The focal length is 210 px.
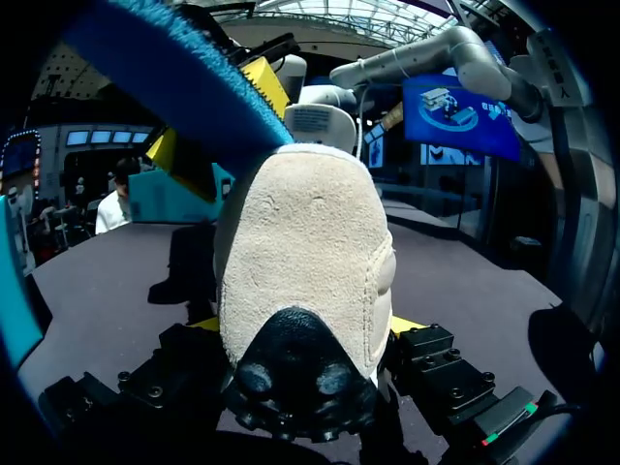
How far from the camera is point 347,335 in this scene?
0.197 ft

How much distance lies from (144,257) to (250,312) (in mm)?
299

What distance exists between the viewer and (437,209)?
7.734ft

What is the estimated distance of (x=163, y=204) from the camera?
1.372 feet

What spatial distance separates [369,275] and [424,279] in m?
0.20

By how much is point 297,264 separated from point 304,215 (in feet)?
0.05

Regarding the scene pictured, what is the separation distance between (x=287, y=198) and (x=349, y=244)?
0.03 m

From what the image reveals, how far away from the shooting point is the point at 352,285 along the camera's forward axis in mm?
63

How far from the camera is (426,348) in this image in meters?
0.06

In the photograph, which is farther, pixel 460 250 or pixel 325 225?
pixel 460 250

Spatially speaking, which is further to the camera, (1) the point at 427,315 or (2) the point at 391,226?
(2) the point at 391,226

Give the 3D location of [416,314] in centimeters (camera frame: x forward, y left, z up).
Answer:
(15.9, -9.8, -7.0)

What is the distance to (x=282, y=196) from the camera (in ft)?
0.22

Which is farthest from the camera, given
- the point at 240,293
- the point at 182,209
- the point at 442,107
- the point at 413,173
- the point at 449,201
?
the point at 413,173

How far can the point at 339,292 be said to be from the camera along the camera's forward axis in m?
0.06

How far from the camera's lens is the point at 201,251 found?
0.28 m

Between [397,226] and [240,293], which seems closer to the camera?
[240,293]

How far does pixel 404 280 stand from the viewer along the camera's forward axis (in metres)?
0.22

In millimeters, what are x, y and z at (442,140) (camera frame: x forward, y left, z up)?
(1178, -1012, 725)

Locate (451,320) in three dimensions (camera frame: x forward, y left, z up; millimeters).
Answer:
(143, -132, -76)

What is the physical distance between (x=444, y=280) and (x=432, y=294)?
44mm

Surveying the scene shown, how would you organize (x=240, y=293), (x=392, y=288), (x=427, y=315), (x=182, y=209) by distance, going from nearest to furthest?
1. (x=240, y=293)
2. (x=427, y=315)
3. (x=392, y=288)
4. (x=182, y=209)

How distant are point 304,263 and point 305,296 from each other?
0.01 metres
